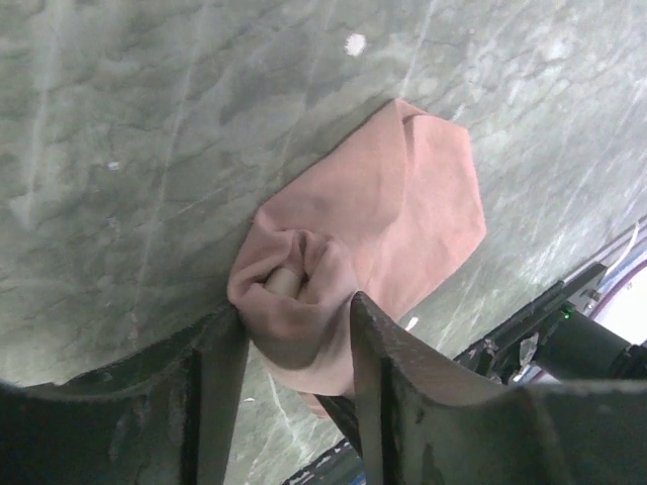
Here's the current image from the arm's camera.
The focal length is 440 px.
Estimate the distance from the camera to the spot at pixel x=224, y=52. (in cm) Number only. 10.5
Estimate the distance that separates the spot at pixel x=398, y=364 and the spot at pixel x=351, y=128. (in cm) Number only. 8.2
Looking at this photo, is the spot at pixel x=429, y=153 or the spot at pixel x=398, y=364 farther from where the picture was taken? spot at pixel x=429, y=153
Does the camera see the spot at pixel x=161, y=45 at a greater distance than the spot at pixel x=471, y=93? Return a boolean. false
